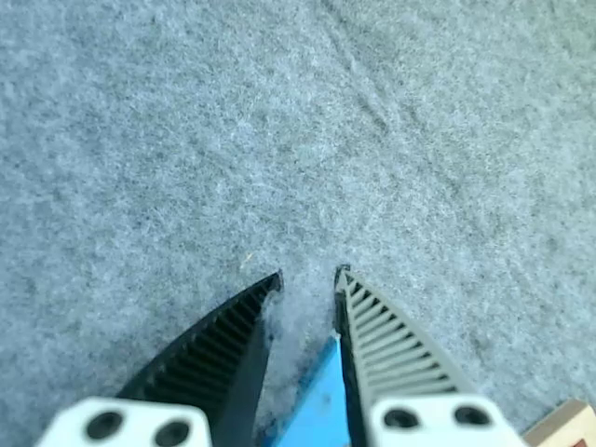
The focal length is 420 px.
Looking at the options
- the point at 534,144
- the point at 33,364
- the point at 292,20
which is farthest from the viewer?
the point at 534,144

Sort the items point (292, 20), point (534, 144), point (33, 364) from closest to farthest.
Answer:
point (33, 364)
point (292, 20)
point (534, 144)

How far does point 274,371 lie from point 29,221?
88 millimetres

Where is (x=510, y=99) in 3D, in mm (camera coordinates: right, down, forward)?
(86, -50, 170)

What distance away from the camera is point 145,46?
13.6 cm

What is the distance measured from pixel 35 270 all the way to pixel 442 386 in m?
0.12

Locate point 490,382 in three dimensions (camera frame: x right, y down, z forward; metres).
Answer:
(0.074, 0.061, 0.162)

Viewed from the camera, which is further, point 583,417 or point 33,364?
point 583,417

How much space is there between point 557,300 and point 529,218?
3.6 centimetres

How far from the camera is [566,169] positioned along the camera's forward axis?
176 mm

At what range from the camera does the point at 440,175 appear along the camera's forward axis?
161 mm

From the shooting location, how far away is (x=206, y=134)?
0.457 ft

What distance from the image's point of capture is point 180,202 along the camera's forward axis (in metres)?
0.14

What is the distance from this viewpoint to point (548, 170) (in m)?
0.17

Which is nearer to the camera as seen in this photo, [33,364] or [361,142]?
[33,364]

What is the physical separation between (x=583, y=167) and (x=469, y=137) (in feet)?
0.18

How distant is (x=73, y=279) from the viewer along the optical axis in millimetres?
127

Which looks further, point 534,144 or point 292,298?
point 534,144

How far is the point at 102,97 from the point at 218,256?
2.41 inches

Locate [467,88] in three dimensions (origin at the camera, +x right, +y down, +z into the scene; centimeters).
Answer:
(6.7, -5.3, 16.5)

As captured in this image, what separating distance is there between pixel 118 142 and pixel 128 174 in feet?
0.03

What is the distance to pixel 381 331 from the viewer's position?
99 millimetres

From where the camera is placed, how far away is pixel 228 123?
14.1cm
